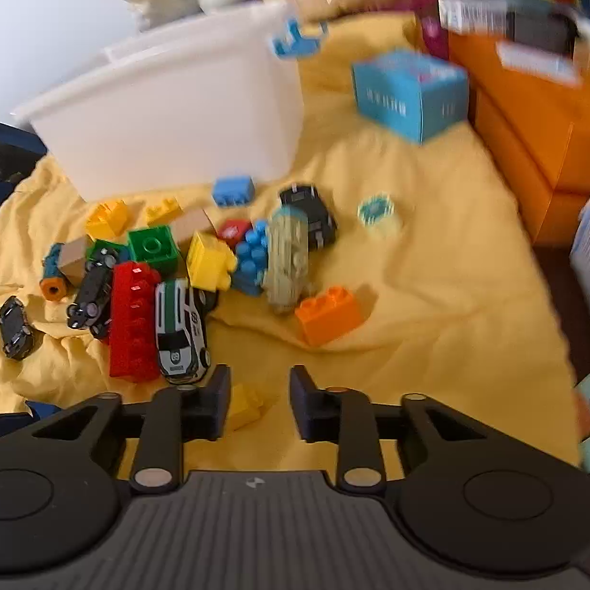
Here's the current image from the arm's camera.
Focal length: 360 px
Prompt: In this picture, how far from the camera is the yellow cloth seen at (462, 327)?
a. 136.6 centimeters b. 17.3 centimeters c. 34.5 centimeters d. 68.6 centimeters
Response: b

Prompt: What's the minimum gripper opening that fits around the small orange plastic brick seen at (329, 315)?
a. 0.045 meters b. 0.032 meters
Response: b

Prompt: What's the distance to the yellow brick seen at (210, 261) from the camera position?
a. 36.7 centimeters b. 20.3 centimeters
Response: b

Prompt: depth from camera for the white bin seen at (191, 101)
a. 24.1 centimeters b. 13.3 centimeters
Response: a

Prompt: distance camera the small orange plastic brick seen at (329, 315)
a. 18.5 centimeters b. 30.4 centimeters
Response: a

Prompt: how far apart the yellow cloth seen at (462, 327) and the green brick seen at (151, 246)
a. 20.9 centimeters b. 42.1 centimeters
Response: a

